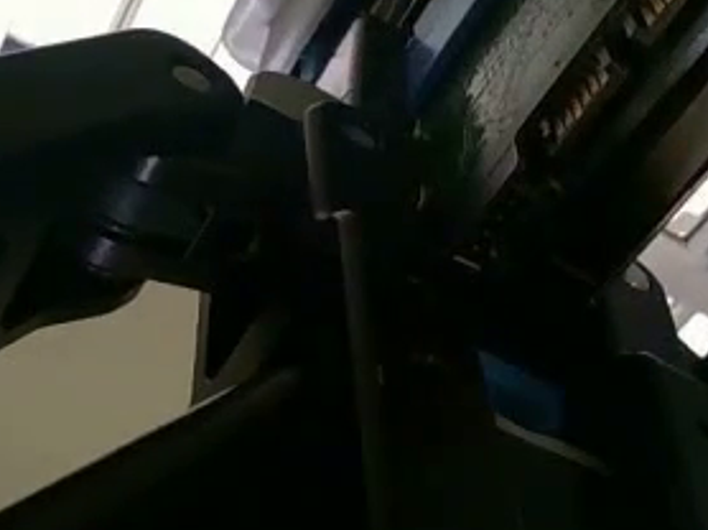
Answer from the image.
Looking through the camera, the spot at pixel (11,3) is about 258 mm away.
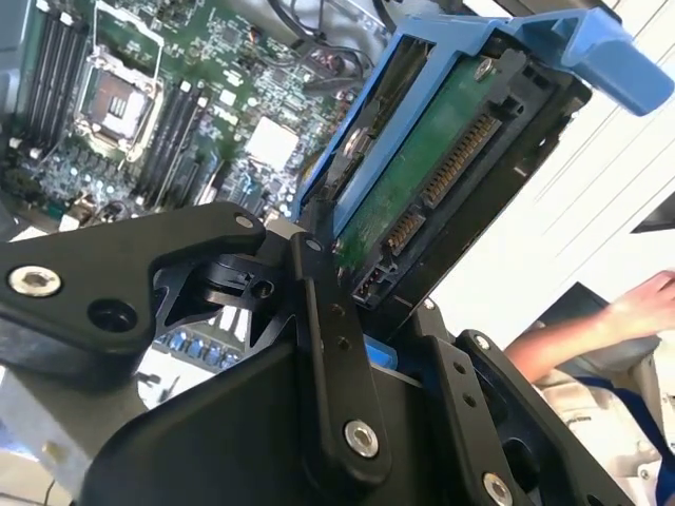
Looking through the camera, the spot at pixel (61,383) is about 63 mm away.
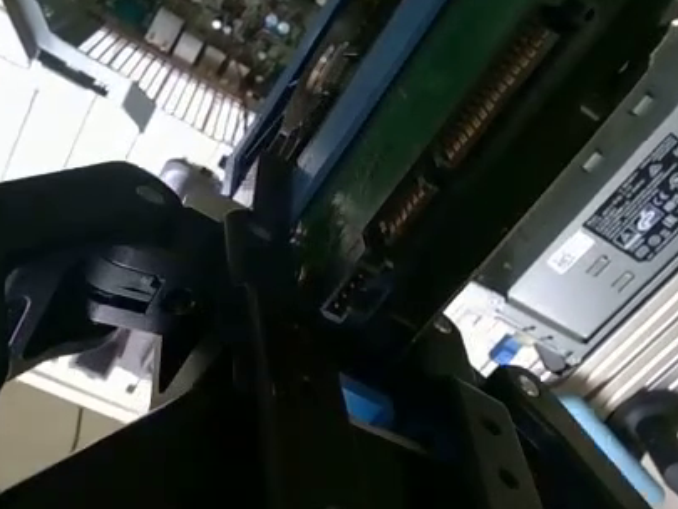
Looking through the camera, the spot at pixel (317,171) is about 136 mm away.
